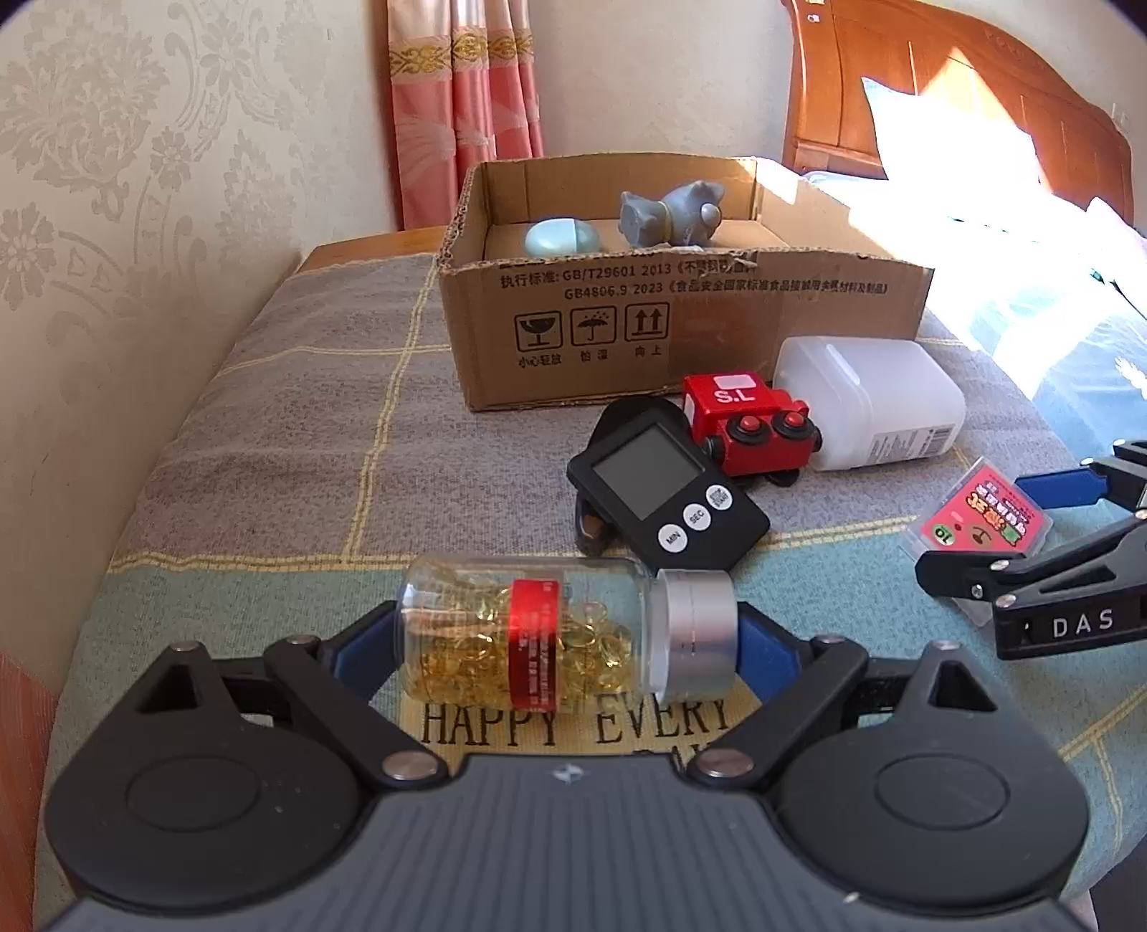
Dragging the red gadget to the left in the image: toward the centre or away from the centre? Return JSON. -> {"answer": "toward the centre"}
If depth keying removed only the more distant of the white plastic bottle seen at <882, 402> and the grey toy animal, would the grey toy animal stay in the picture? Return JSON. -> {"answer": "no"}
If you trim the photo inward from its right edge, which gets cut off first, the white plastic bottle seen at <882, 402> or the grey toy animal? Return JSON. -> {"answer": "the white plastic bottle"}
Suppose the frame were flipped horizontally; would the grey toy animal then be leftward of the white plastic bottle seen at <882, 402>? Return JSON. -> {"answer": "no"}
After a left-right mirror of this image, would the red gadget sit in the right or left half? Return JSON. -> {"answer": "left"}
